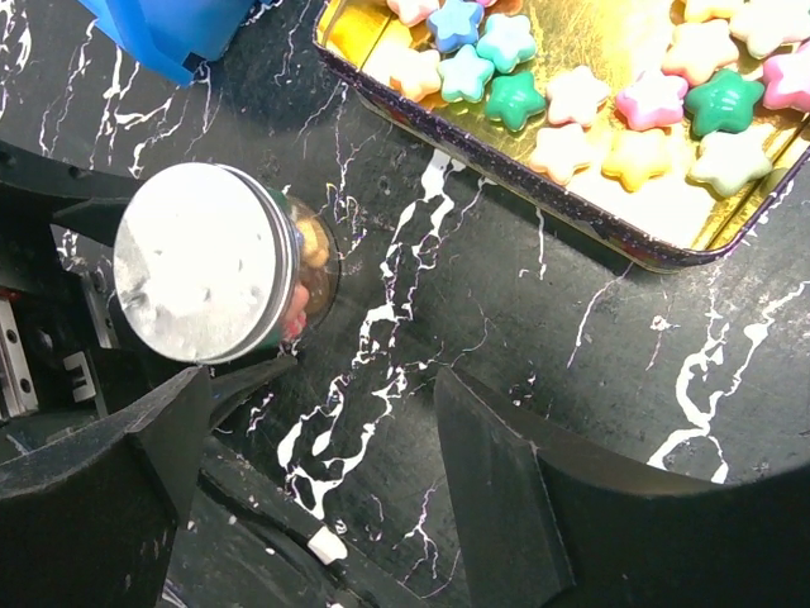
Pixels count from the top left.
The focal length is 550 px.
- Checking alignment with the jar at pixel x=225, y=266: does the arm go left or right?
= left
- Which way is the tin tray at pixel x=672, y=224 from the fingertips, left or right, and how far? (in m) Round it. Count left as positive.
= -0.14
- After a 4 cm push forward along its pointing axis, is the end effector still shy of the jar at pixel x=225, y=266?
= yes
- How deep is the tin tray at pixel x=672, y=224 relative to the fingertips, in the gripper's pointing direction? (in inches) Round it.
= 3
